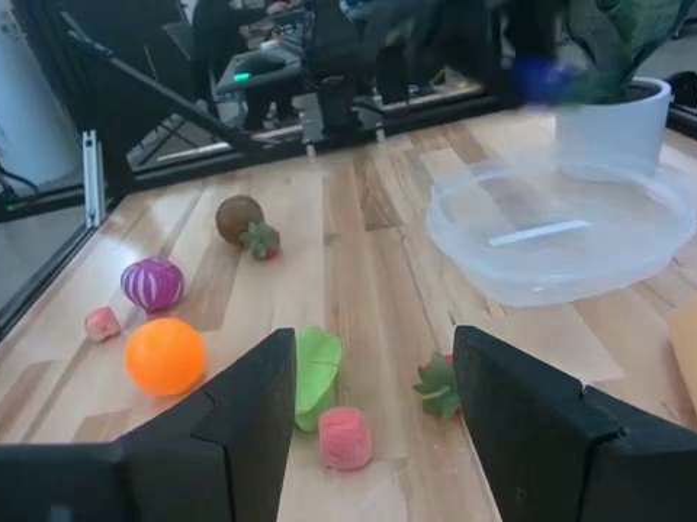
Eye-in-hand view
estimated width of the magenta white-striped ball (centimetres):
4.8
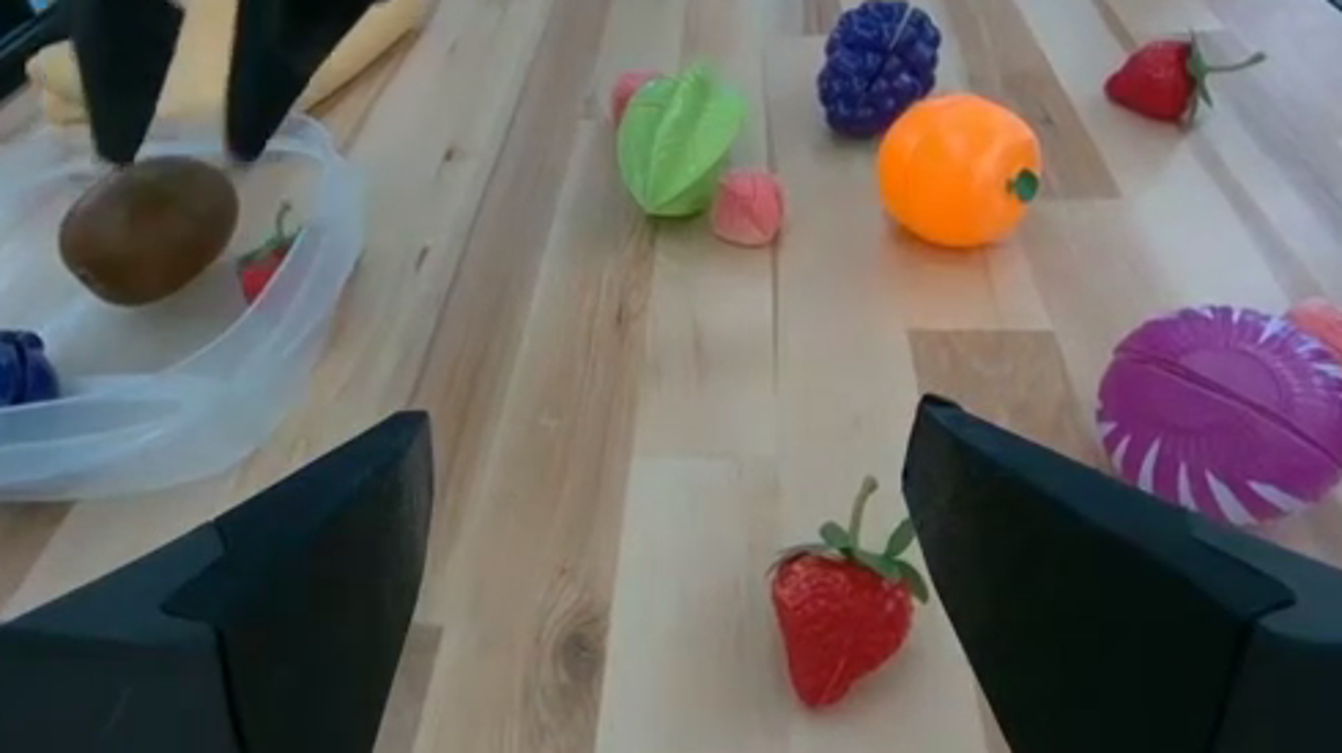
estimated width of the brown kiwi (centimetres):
6.3
